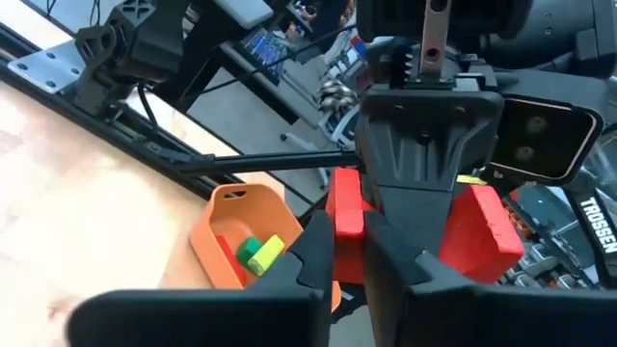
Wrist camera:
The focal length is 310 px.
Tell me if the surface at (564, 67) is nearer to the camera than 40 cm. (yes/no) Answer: Yes.
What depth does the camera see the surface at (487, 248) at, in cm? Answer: 10.4 cm.
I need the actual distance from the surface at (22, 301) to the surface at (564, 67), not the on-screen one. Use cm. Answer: 42.7 cm.
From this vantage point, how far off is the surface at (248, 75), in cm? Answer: 82.1 cm.
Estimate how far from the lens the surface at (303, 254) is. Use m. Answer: 0.074 m.
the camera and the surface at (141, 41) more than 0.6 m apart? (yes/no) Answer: No.
